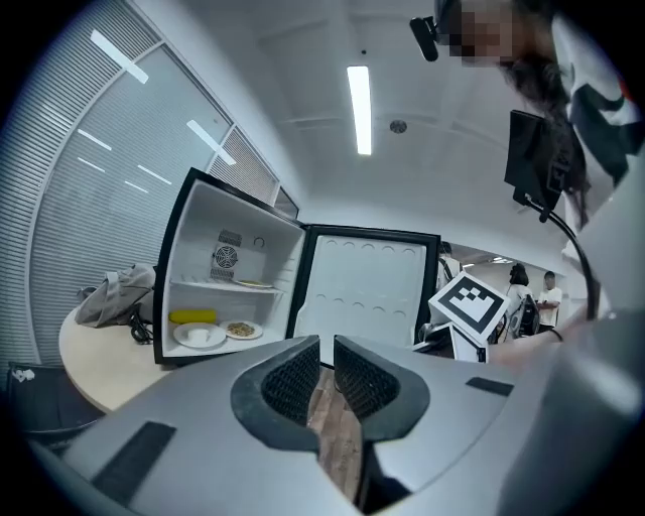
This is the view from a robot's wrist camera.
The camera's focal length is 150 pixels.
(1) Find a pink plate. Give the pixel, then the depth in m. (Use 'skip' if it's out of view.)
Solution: skip
(2) Looking at this photo, would you say the surface at <218, 226> is nearer to the camera than the surface at <385, 172>?
Solution: Yes
(3) Find a white plate and give the pixel. (Use 'skip' if it's out of view.)
Solution: <199, 336>
